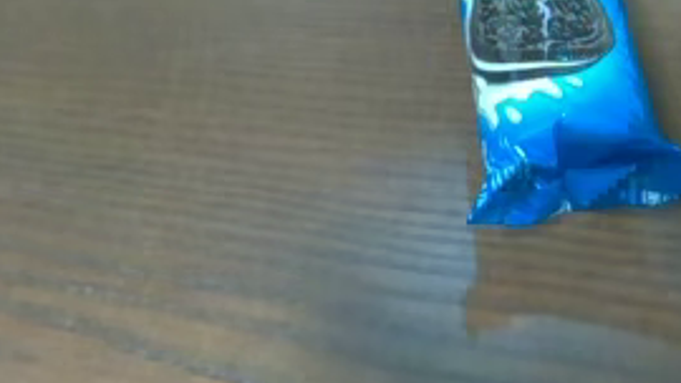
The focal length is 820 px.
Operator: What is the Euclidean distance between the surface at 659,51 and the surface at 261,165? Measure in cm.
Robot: ~12.6 centimetres
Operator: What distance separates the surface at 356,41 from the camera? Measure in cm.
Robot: ~26.4 centimetres
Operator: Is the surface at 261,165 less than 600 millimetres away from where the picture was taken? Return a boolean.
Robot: true
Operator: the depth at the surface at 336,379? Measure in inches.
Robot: ~8.1 inches
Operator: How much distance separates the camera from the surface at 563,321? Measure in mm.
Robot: ~210 millimetres
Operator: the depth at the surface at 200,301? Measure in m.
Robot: ~0.221 metres
